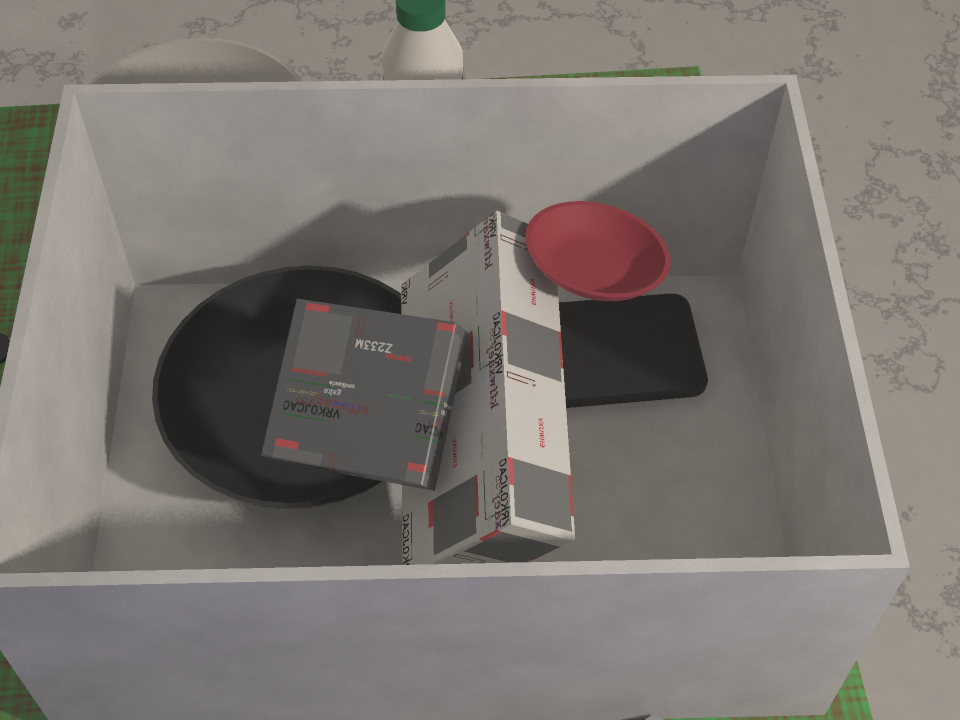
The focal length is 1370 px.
the bowl seen at <597, 250> depth (from camera): 74.5cm
less depth (the box seen at <494, 407> vs the surface at <621, 317>): The box seen at <494, 407>
dist the box seen at <494, 407> to the surface at <824, 3>: 199.3cm
camera-to-surface at <133, 265> distance: 86.2cm
the surface at <334, 377> z distance from camera: 70.0cm
nearer to lens (the surface at <129, 305> / the surface at <824, 3>): The surface at <129, 305>
